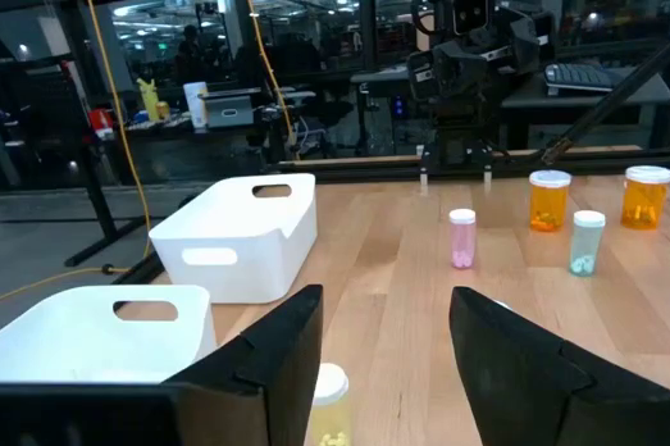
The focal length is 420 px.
Looking at this wrist camera image, in which direction, left or right, would the pink bottle near [464, 217] have to be shifted to sit in line with the gripper?
Options: left | right
left
To bring the pink bottle near [464, 217] to the white cap near [332, 379], is the motion to the right or to the left in the image?
Options: right | left
left
If the pale yellow bottle near [329, 428] were picked up and set down at the pink bottle near [464, 217], which way would it have moved across the image: left or right?
Options: left | right
right
Which way does the pink bottle near [464, 217] need to move relative to the camera to reach the pale yellow bottle near [329, 428], farther or closer?
Options: farther | closer
closer
Along the camera's depth axis, is the pink bottle near [464, 217] farther or closer than the white cap near [332, 379]?
Options: farther | closer
farther
Should the gripper go down or up in the frame to widen its gap from the white cap near [332, 379]?
Options: down | up
up
